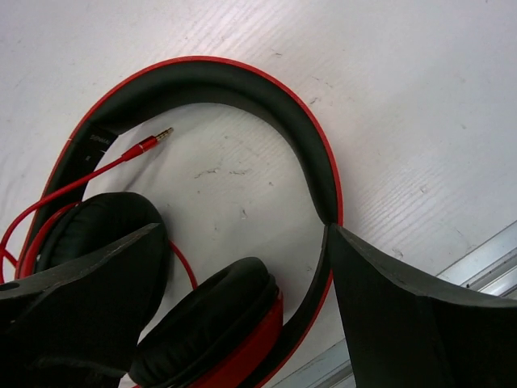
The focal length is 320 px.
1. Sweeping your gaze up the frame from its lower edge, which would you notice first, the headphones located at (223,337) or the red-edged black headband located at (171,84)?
the headphones
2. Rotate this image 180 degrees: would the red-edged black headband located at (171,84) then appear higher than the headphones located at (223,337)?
no
